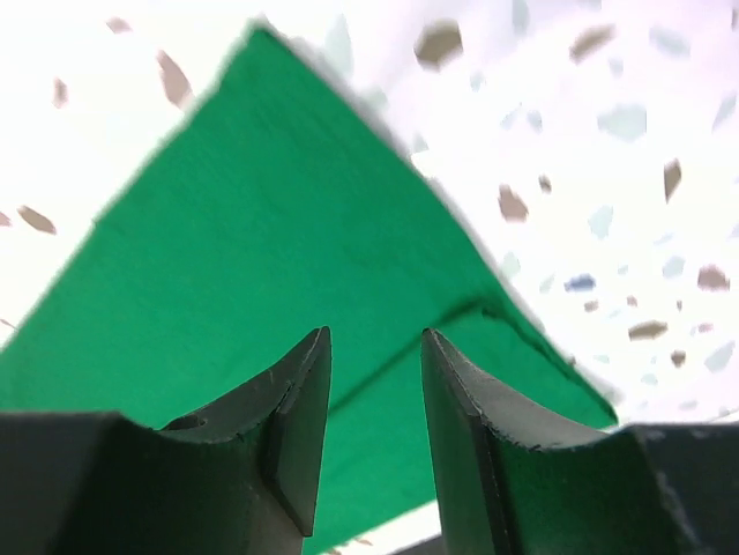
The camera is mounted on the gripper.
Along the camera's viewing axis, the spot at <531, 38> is 17.7 centimetres out.
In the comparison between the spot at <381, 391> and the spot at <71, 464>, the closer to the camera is the spot at <71, 464>.
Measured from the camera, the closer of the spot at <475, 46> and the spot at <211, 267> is the spot at <475, 46>.
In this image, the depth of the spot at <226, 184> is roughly 21.9 centimetres.
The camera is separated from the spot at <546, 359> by 27.6 centimetres.
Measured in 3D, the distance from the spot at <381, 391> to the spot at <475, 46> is 20.7 centimetres.
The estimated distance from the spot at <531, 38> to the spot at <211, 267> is 18.8 centimetres.
